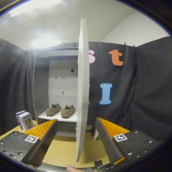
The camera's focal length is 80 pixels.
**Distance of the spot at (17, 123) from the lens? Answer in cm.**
63.4 cm.

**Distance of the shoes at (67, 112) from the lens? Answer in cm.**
57.9 cm.

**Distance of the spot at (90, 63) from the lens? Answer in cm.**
89.9 cm.

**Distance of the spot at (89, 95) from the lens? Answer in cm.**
92.0 cm.

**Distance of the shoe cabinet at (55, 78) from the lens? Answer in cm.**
78.5 cm.

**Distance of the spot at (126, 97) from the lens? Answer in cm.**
90.1 cm.

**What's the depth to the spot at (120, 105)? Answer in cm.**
90.1 cm.

